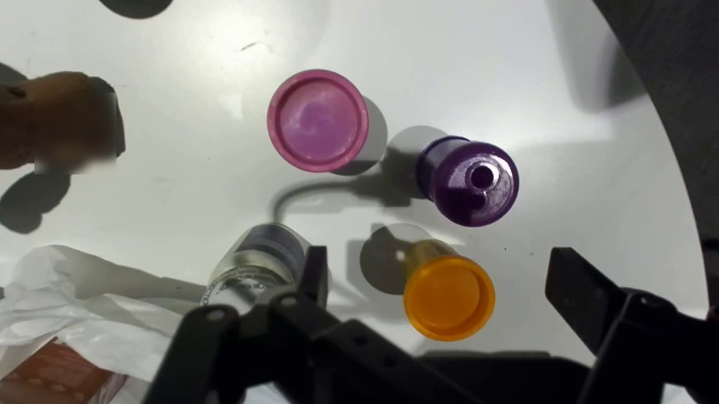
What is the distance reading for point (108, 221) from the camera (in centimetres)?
27.0

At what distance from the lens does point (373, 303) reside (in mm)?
292

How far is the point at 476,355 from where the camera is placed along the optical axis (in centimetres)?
30.6

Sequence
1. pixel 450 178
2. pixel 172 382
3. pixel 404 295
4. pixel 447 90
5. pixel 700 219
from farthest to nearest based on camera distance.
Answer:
pixel 700 219 > pixel 447 90 > pixel 404 295 > pixel 450 178 > pixel 172 382

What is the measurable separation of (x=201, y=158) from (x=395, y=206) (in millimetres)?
129

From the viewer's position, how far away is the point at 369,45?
250 millimetres

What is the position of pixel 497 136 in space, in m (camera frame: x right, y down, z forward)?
(0.088, -0.044, 0.267)

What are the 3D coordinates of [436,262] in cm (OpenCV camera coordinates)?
(4.2, 3.3, 22.8)

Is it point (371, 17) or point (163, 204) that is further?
point (163, 204)

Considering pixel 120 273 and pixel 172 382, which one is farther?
pixel 120 273

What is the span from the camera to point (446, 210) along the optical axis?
0.219 meters

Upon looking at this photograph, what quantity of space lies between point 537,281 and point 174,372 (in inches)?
10.41

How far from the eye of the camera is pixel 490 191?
21.5 cm

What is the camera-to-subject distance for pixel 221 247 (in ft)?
0.911

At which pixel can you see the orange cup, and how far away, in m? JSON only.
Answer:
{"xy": [449, 298], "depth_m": 0.235}

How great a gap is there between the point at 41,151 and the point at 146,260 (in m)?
0.090

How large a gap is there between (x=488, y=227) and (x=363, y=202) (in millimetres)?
88

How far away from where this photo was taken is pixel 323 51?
0.250 meters
